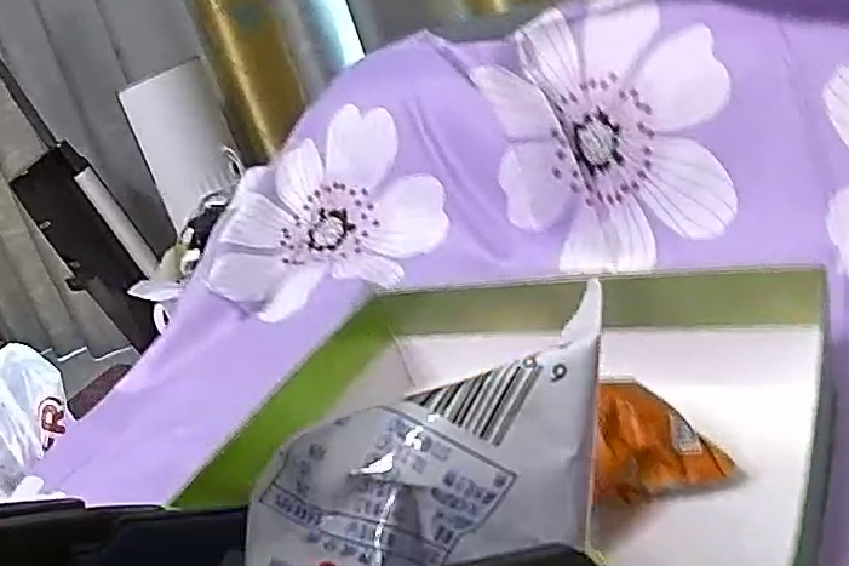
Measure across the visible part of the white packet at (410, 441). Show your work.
True span ≈ 4.4 cm
Edges: (273, 462), (596, 413)
Span in the image = √((596 − 273)² + (462 − 413)²) = 327 px
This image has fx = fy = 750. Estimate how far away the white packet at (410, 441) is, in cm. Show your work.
Distance = focal length × true span ÷ span in the image = 750 × 4.4 ÷ 327 = 10.1 cm
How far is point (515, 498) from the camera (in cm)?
9.5
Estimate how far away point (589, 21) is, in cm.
53.4
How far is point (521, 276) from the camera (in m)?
0.62
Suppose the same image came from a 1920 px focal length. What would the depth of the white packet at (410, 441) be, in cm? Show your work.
Distance = focal length × true span ÷ span in the image = 1920 × 4.4 ÷ 327 = 25.8 cm
